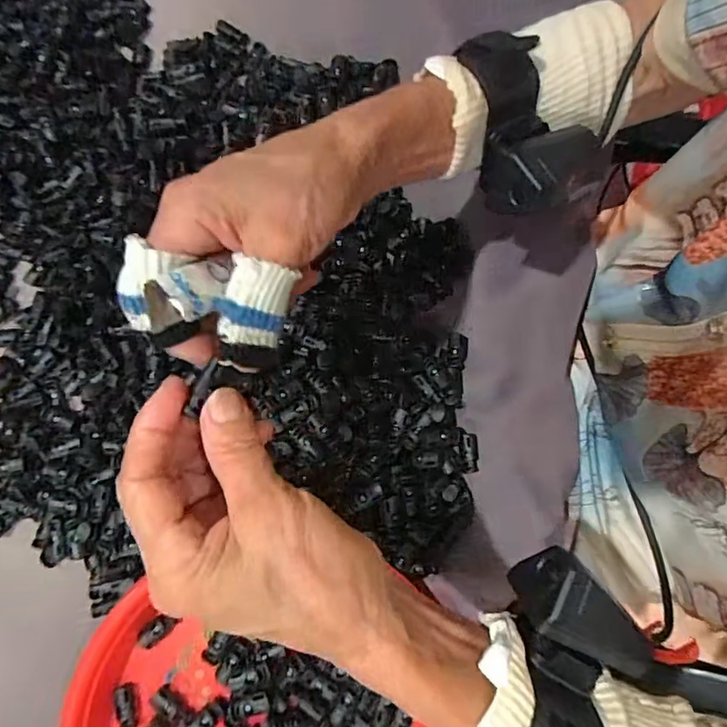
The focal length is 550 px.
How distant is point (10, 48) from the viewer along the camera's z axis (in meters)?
0.420

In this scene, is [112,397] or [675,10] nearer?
[675,10]

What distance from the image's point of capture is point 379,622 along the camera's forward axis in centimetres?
20.6

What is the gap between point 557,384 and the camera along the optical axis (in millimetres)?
364

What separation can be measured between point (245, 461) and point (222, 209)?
3.81 inches

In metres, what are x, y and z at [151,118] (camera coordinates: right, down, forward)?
(-0.155, -0.181, 0.400)

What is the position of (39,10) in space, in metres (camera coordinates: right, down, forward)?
(-0.262, -0.286, 0.439)

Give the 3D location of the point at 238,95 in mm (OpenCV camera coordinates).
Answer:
(-97, -209, 421)

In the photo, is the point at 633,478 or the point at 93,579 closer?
the point at 633,478

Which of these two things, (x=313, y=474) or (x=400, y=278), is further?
(x=400, y=278)

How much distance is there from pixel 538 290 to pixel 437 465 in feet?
0.454

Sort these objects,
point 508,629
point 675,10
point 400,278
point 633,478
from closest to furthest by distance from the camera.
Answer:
point 508,629 < point 675,10 < point 633,478 < point 400,278

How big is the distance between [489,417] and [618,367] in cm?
9.1

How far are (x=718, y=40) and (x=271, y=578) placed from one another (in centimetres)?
31.0

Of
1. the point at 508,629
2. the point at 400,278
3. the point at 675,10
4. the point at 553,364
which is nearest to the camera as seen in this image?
the point at 508,629

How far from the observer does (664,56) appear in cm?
27.8

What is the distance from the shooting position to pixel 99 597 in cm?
39.6

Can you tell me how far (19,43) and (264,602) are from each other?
0.463 m

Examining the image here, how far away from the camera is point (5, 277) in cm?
43.8

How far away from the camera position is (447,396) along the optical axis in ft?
1.258

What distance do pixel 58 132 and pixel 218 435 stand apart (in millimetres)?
333

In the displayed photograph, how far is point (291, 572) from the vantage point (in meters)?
0.195

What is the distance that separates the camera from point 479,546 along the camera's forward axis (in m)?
0.372
